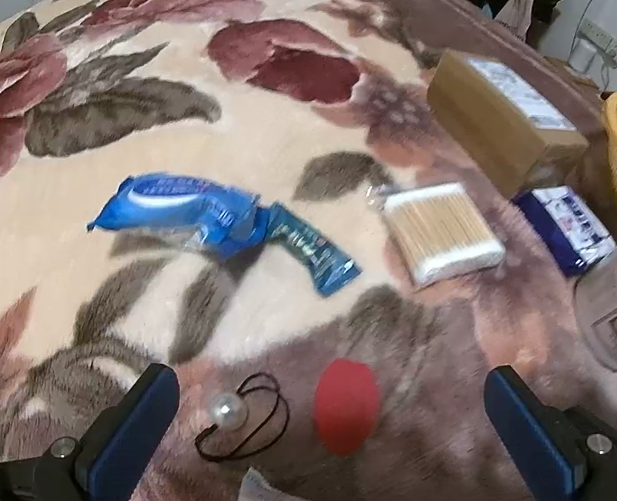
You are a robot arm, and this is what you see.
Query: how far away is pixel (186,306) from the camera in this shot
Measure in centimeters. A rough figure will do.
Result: about 23cm
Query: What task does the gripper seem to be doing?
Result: It seems to be getting ready to pick up one of the small items spread out on the blanket.
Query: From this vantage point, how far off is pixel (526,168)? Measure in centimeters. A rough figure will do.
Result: about 29cm
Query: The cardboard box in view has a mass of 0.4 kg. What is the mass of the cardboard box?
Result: 0.4 kg
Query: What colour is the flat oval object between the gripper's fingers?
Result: The flat oval object is red.
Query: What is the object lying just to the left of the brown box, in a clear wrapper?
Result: It is a pack of cotton swabs.
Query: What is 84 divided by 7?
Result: 12
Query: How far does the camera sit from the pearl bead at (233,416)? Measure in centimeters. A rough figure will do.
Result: about 19cm
